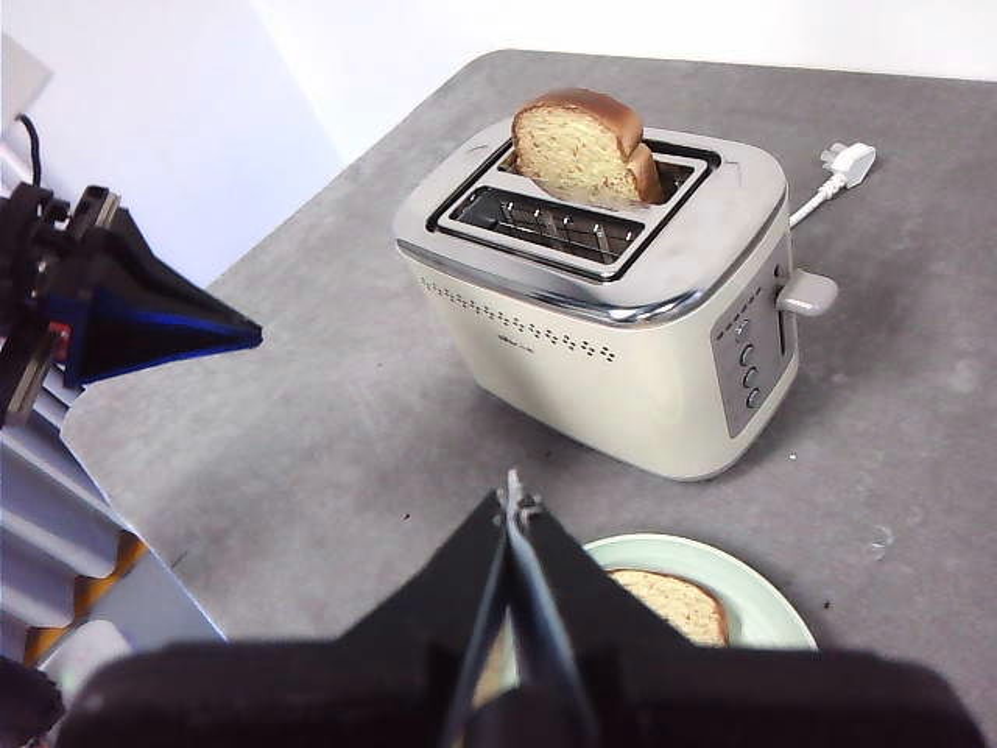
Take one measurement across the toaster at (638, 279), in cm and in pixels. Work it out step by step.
Physical span ≈ 28.4 cm
Opposite edges: (428, 175), (798, 359)
Apparent span = √((798 - 428)² + (359 - 175)²) = 413 px
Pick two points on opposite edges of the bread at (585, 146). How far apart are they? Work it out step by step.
Physical span ≈ 6.7 cm
Opposite edges: (580, 89), (591, 202)
Apparent span = √((591 - 580)² + (202 - 89)²) = 114 px
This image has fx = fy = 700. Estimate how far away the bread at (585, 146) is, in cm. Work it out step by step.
Depth = focal length · physical span / apparent span = 700 · 6.7 / 114 = 41.1 cm
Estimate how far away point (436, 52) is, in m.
1.09
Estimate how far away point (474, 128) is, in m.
0.91
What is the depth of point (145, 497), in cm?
65.6
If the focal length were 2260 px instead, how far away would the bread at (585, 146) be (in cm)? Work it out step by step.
Depth = focal length · physical span / apparent span = 2260 · 6.7 / 114 = 132.8 cm
